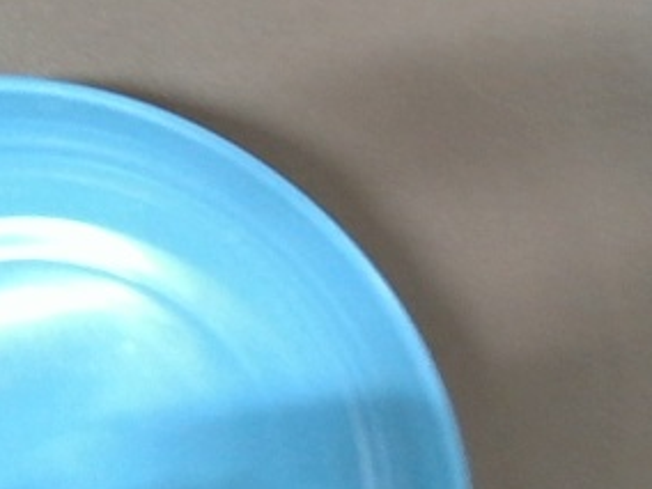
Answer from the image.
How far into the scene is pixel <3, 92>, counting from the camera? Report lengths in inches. Somewhere near 7.2 inches.
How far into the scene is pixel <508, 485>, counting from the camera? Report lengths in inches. Somewhere near 8.4 inches.
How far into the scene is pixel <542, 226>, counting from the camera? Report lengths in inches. Somewhere near 8.2 inches.
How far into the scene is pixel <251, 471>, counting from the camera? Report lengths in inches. Somewhere near 8.3 inches.
